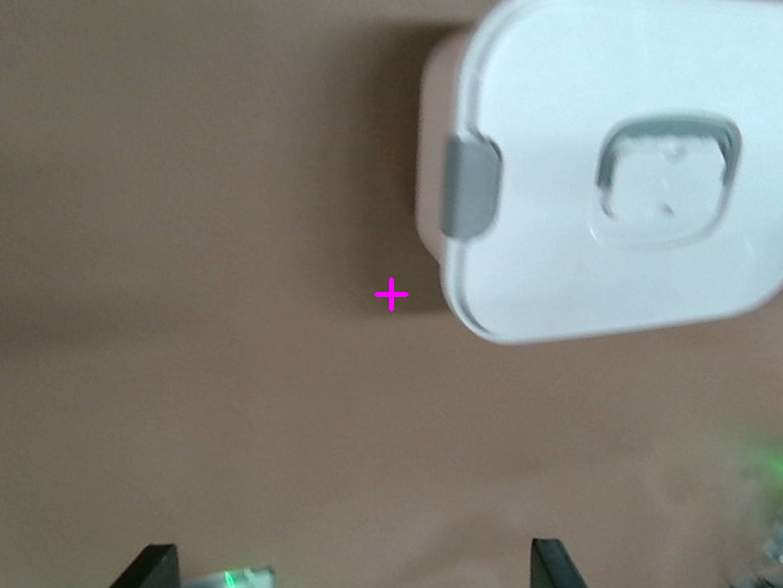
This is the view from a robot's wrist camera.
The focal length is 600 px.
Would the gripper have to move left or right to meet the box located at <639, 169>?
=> Right.
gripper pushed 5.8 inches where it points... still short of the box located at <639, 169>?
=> Yes.
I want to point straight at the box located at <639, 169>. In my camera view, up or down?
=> Up.
